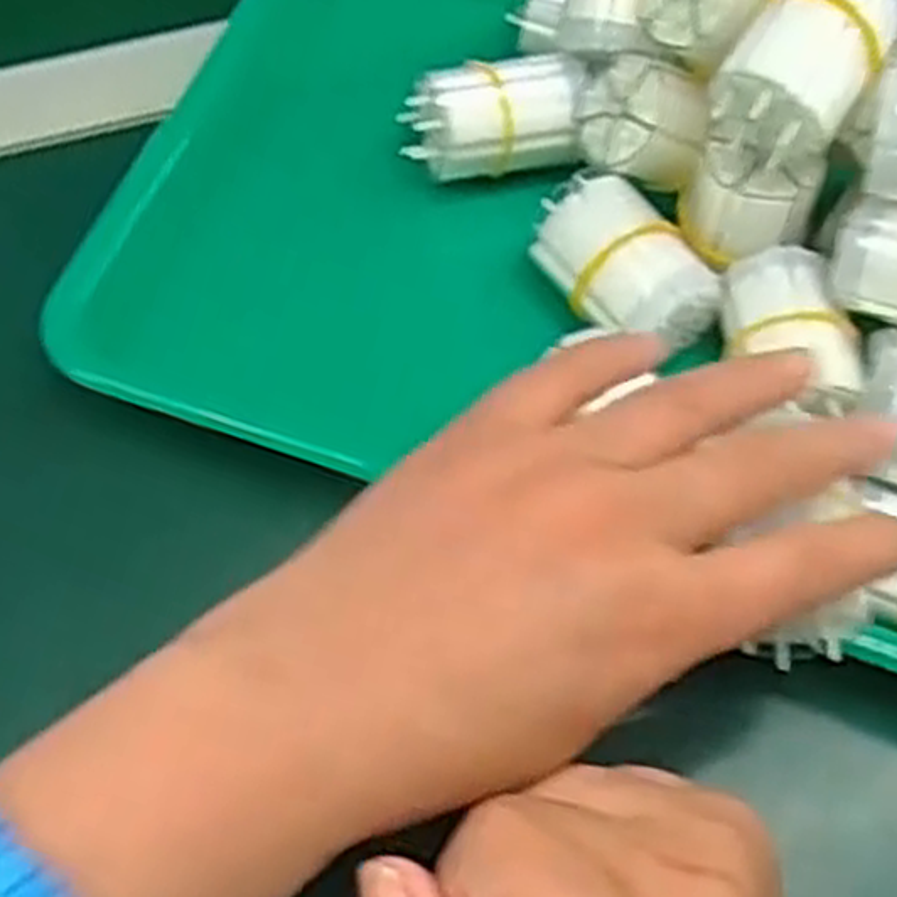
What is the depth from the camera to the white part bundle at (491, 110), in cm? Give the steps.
Edges: (396, 120), (577, 102)
Actual size parallel to the image plane ≈ 6.4 cm
Size in the image = √((577 - 396)² + (120 - 102)²) = 182 px
Focal length ≈ 1320 px
Depth = focal length · actual size / size in the image = 1320 · 6.4 / 182 = 46.4 cm
